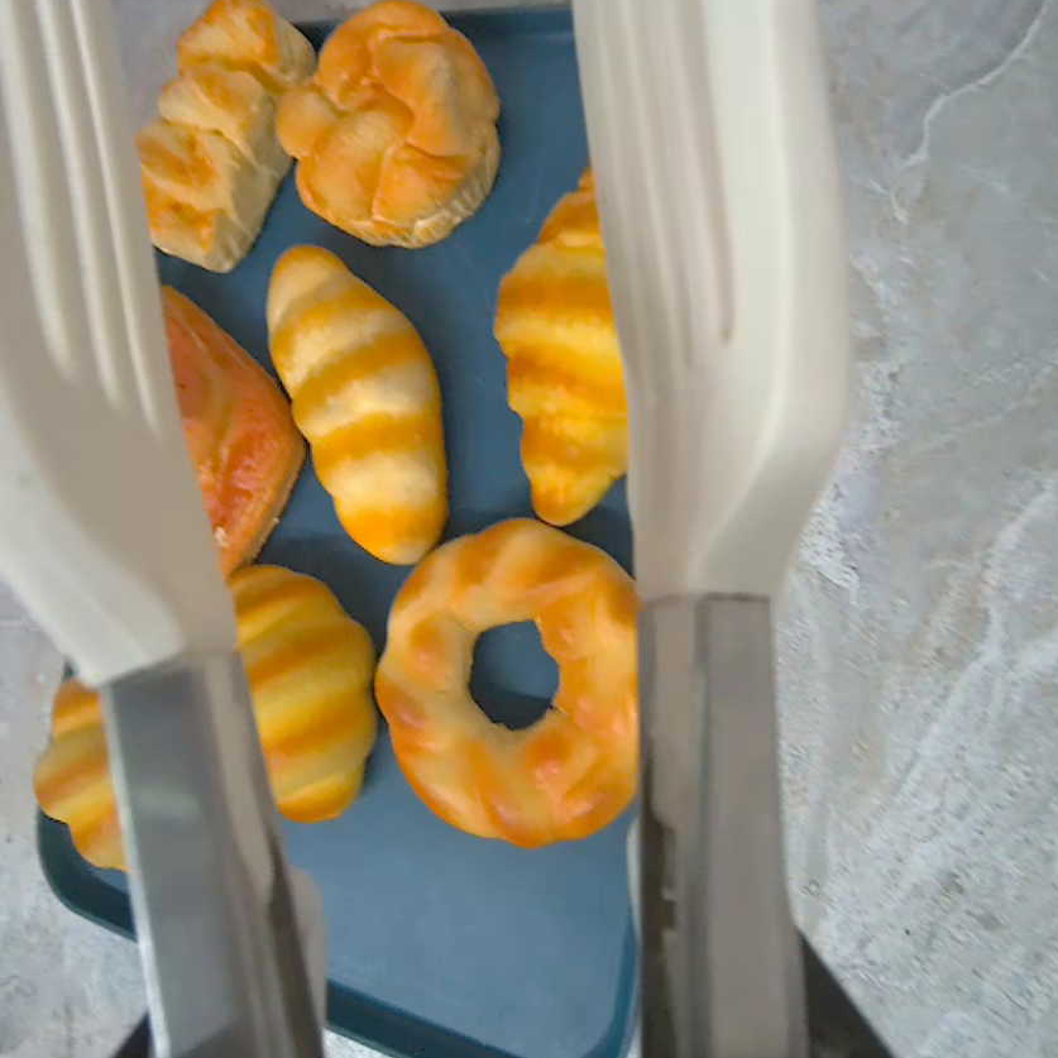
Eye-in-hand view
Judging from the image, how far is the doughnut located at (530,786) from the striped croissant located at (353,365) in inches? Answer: 6.1 inches.
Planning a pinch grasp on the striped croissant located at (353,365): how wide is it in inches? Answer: 2.2 inches.
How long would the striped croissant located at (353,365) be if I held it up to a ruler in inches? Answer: 5.0 inches.
